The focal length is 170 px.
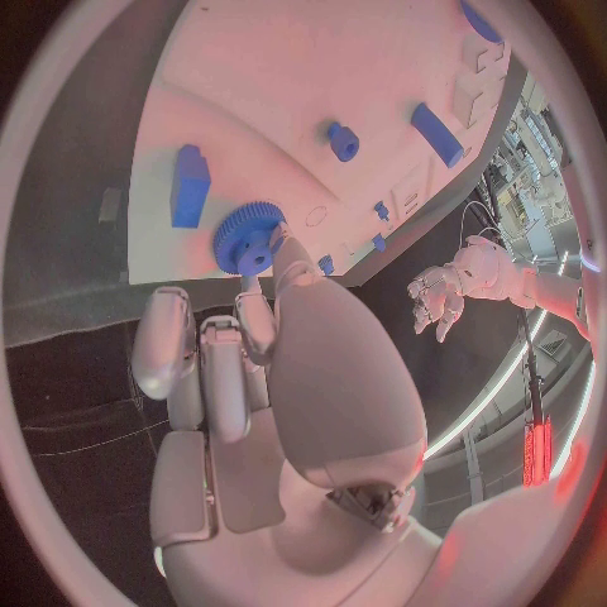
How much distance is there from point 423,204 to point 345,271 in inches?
8.11

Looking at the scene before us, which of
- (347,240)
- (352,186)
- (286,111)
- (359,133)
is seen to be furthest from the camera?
(347,240)

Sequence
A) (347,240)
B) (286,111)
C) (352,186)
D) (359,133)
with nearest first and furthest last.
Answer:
1. (286,111)
2. (359,133)
3. (352,186)
4. (347,240)

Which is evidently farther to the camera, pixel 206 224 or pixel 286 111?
pixel 206 224

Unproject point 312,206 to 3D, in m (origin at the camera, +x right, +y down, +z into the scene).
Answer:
(0.014, -0.069, 0.143)

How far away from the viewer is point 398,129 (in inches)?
3.31

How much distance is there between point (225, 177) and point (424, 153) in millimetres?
198

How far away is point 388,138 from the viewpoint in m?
0.090

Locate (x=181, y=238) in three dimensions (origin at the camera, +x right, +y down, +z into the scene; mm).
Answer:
(-78, -35, 96)

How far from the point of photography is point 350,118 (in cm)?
6.8

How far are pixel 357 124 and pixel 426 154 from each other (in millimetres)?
140

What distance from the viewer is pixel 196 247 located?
11.2cm

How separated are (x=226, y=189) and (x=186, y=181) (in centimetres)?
4.5

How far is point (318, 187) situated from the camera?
0.410ft

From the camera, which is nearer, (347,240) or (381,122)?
(381,122)

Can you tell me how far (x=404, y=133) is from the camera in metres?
0.088

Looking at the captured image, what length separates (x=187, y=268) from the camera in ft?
0.406

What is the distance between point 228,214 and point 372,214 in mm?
191

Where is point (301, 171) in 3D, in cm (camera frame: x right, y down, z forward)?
(0.3, -7.2, 10.3)

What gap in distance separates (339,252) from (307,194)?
15.6 cm

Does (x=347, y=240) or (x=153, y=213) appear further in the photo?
(x=347, y=240)

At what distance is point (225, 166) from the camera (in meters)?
0.075

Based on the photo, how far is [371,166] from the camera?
0.112 m
